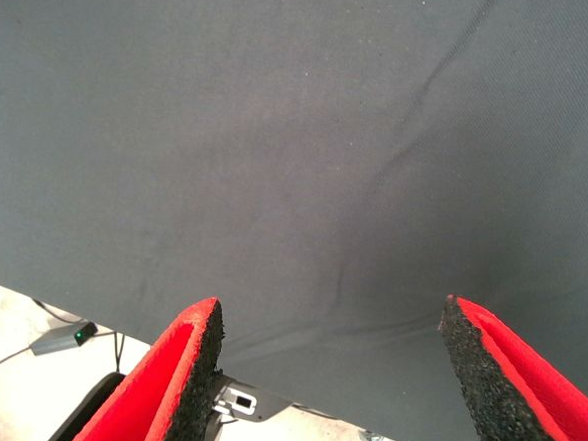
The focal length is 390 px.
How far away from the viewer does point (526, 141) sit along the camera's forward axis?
0.185 metres

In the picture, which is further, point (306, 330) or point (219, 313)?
point (306, 330)

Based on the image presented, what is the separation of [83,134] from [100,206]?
4.4 cm

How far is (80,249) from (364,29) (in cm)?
21.8

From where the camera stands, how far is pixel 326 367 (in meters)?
0.243

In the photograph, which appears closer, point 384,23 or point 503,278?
point 384,23

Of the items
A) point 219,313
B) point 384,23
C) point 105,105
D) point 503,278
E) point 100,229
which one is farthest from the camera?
point 100,229

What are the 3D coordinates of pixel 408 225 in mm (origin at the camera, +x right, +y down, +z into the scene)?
(62, 3, 208)

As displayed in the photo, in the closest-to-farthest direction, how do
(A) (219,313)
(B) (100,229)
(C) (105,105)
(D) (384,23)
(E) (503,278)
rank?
(A) (219,313) → (D) (384,23) → (E) (503,278) → (C) (105,105) → (B) (100,229)

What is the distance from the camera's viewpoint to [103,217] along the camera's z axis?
9.67 inches

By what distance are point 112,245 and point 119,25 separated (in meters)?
0.130

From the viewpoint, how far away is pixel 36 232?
10.21 inches

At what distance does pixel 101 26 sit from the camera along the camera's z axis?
0.699 ft

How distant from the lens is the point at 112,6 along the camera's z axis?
20.9cm

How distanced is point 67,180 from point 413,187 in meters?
0.209

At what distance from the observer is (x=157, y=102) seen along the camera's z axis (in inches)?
8.57

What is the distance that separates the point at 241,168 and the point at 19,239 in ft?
0.554

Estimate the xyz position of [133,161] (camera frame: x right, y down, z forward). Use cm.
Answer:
(-9.5, -3.5, 23.1)

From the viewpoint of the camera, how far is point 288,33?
194mm

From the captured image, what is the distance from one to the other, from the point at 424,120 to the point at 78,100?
0.643 feet

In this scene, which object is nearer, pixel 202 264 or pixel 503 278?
pixel 503 278

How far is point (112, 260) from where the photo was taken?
25.3 cm

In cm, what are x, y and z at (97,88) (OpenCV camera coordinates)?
(-11.3, -7.6, 22.3)
